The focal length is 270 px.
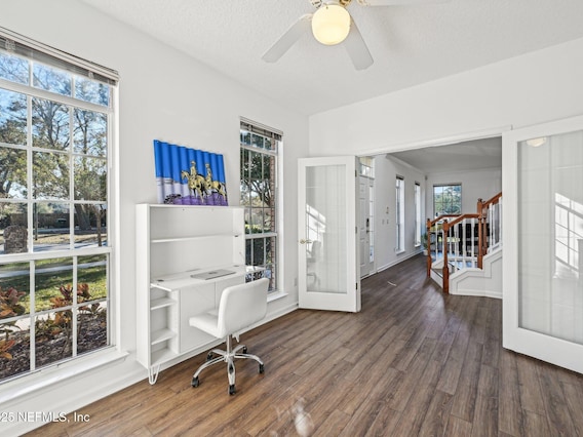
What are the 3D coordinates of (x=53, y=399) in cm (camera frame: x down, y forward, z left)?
(121, 192, 159)

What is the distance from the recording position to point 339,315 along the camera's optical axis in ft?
12.0

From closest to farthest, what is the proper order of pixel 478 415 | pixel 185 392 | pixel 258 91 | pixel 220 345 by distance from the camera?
pixel 478 415 < pixel 185 392 < pixel 220 345 < pixel 258 91

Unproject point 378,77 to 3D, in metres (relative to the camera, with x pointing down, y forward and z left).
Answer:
(-1.61, 3.07, -1.00)

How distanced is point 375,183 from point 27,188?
18.8ft

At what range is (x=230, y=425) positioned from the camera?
1767 millimetres

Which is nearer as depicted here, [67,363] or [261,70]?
[67,363]

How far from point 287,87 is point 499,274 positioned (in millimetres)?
4286

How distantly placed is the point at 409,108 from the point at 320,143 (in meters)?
1.33

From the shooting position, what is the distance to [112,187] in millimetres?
2271

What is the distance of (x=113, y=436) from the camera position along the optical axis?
1.74 m

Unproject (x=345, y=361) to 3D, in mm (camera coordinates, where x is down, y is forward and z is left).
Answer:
(1318, 2491, -503)

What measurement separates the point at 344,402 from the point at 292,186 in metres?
2.69

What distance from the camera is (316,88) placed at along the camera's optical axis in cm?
336

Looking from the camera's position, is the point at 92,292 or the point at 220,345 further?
the point at 220,345

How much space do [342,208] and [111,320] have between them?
286cm

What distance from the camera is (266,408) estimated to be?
190 centimetres

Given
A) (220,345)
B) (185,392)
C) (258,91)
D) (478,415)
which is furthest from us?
(258,91)

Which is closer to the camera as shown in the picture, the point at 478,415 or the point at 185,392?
the point at 478,415

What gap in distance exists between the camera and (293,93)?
3.49m

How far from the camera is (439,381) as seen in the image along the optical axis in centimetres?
214

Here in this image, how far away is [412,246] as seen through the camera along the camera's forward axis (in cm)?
835

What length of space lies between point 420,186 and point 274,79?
741 cm
